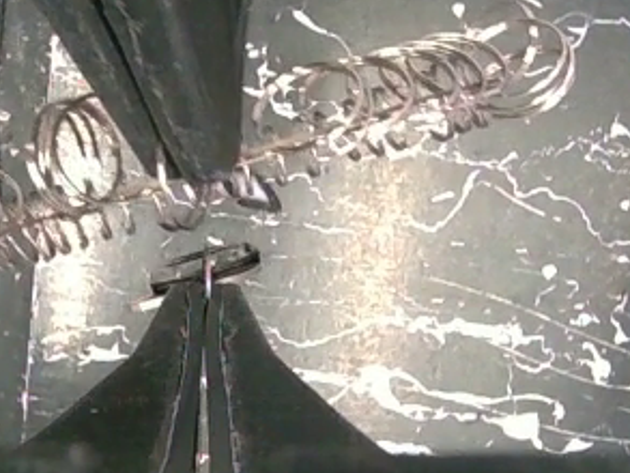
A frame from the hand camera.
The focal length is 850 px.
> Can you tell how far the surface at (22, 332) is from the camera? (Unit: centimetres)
Roughly 42.7 centimetres from the viewpoint.
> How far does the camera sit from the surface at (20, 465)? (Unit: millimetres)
Approximately 32 millimetres.
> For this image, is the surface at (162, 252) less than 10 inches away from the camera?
No.
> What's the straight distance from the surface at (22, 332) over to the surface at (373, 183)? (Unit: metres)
They're about 0.195 metres apart.
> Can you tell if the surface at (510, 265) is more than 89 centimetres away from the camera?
No.
